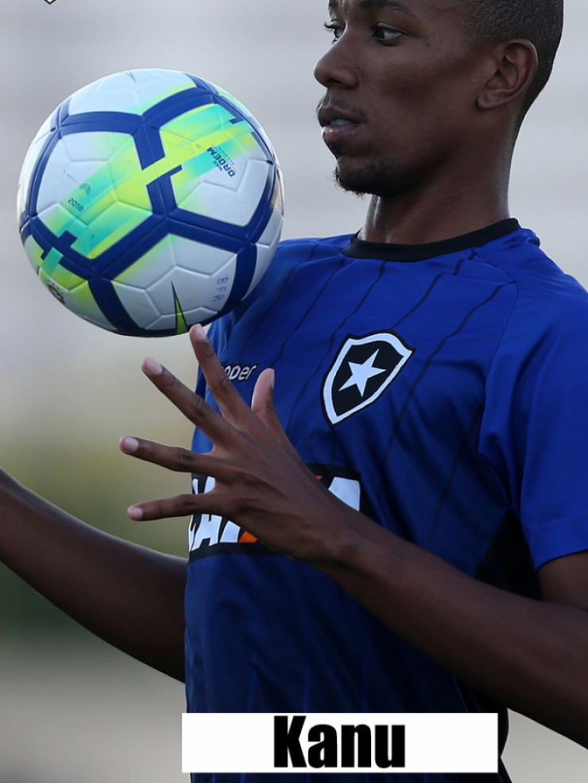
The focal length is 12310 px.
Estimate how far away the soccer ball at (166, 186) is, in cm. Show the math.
Opposite edges: (149, 68), (149, 337)
Real size ~ 20.5 cm
Size in the image = 337 - 68 = 269 px
Distance from the camera = focal length * real size / size in the image = 12310 * 20.5 / 269 = 938.1 cm
